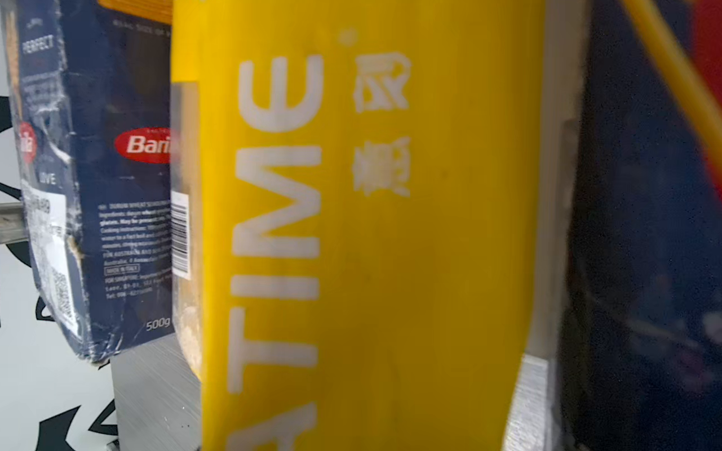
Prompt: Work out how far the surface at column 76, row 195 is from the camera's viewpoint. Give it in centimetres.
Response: 15.7

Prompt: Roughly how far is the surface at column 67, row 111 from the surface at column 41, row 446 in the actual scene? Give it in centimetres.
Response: 72.4

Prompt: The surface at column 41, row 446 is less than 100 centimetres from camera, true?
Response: yes

